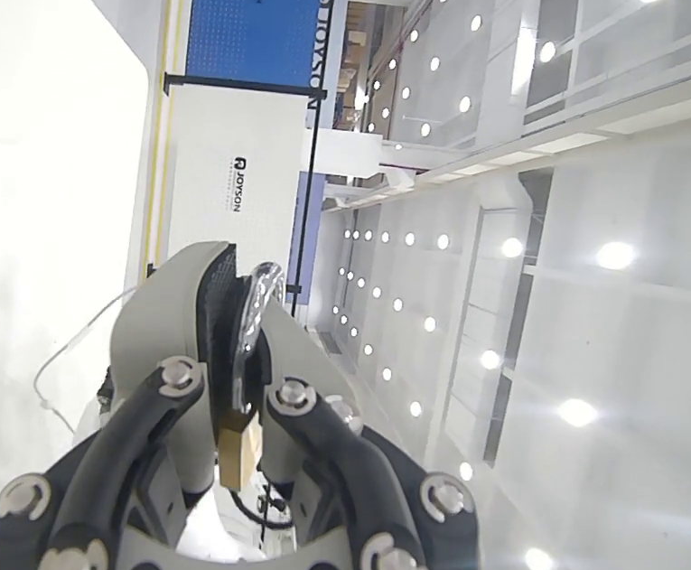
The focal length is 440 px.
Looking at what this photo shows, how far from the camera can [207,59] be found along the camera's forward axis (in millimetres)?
2902

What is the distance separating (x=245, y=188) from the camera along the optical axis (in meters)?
3.079

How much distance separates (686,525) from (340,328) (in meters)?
5.700

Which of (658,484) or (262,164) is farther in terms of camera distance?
(658,484)

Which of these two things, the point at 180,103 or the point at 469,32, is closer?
the point at 180,103

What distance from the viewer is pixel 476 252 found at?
6.007m

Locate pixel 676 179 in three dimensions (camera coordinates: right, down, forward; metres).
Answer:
(2.516, -0.808, 3.770)

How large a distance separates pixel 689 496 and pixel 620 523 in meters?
0.716

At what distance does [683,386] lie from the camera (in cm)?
361.6

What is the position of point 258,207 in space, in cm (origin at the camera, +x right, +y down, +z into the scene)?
(-62.2, -56.8, 311.0)

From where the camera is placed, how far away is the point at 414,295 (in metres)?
7.197

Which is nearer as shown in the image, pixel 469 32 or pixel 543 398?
pixel 543 398

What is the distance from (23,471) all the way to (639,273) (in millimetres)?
4534

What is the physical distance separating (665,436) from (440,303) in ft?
10.569

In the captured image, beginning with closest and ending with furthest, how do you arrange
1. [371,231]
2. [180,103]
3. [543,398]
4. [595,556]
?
[180,103] → [595,556] → [543,398] → [371,231]

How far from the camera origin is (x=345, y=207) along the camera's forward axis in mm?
8114

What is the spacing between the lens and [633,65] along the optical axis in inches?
156.05

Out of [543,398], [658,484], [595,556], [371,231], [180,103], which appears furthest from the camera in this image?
[371,231]

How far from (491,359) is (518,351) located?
1.562ft

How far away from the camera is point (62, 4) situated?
349mm

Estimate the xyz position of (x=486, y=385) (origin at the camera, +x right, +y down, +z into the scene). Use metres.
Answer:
(1.698, 1.233, 5.774)

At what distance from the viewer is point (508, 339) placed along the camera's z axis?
5520 millimetres

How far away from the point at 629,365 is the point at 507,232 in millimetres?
2062
